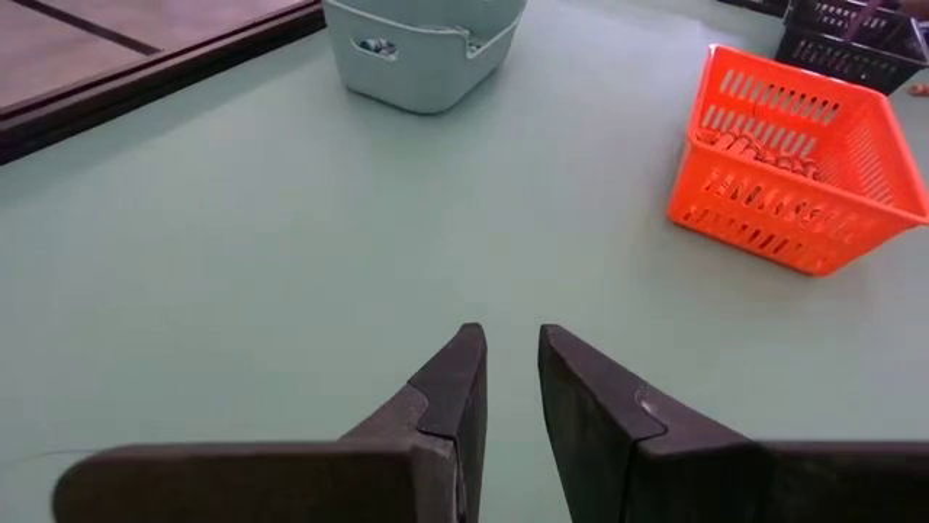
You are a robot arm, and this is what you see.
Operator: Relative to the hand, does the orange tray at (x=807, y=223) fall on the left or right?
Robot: Right, I think.
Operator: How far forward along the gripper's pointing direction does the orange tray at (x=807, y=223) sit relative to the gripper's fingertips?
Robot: 0.136 m.
